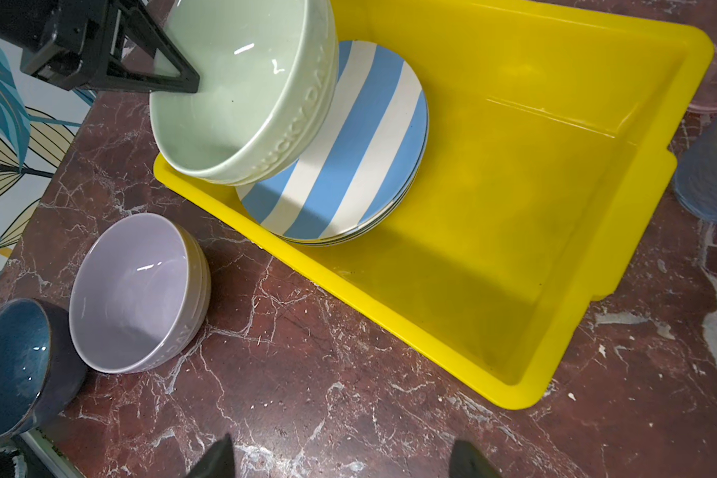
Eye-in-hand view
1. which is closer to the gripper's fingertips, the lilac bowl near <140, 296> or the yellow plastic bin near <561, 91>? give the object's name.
The yellow plastic bin
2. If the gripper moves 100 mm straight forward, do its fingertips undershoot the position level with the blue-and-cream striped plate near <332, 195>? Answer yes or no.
Yes
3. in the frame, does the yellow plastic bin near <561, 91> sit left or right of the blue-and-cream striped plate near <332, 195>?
Right
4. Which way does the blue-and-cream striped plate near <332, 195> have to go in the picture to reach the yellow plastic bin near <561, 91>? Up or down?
Up
